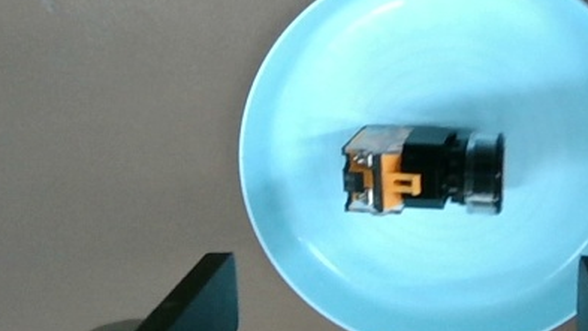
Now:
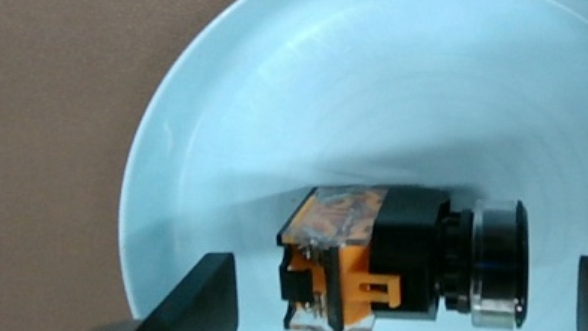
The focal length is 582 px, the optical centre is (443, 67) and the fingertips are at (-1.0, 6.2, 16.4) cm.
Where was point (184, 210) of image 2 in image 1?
[280, 141]
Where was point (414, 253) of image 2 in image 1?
[429, 161]
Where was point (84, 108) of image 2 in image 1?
[215, 71]
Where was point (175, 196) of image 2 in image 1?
[274, 132]
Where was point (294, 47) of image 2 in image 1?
[352, 30]
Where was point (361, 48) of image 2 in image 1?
[397, 32]
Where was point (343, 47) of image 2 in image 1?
[385, 31]
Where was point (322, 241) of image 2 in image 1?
[370, 152]
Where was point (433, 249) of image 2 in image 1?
[441, 159]
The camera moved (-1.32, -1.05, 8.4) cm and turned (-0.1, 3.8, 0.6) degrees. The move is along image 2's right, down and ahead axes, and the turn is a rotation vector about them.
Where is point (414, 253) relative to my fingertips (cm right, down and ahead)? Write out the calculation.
In image 1: (429, 161)
Lens distortion: small
Corrected for the turn = (429, 161) rotated by (0.1, -3.8, -0.6) degrees = (391, 161)
Shift in y = 161 - 253 = -92 px
Pixels from centre = 161 - 67 = 94 px
Depth = (focal length * move down - pixels from centre * move ahead) / shift = (582 * (-1.05) - 94 * 8.4) / (-92) = (-611.1 - 789.6) / (-92) = -1400.7 / (-92) = 15.2 cm
Right of the camera = (x - centre x) * depth / focal length = (414 - 443) * 15.2 / 582 = -0.8 cm
Down from the camera = (y - centre y) * depth / focal length = (253 - 67) * 15.2 / 582 = 4.9 cm
From the fingertips = (right, down, depth) - fingertips = (-0.8, 4.9, 15.2) - (-1.0, 6.2, 16.4) = (0.2, -1.3, -1.2) cm
Between the fingers? maybe
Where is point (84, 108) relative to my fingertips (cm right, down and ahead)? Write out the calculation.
In image 1: (215, 71)
Lens distortion: small
Corrected for the turn = (215, 71) rotated by (0.1, -3.8, -0.6) degrees = (169, 73)
Shift in x = 169 - 84 = 85 px
Pixels from centre = 169 - 443 = -274 px
Depth = (focal length * move right - pixels from centre * move ahead) / shift = (582 * (-1.32) - (-274) * 8.4) / 85 = (-768.24 - (-2301.6)) / 85 = 1533.36 / 85 = 18.0 cm
Right of the camera = (x - centre x) * depth / focal length = (84 - 443) * 18.0 / 582 = -11.1 cm
Down from the camera = (y - centre y) * depth / focal length = (108 - 67) * 18.0 / 582 = 1.3 cm
From the fingertips = (right, down, depth) - fingertips = (-11.1, 1.3, 18.0) - (-1.0, 6.2, 16.4) = (-10.1, -4.9, 1.6) cm
Between the fingers? no
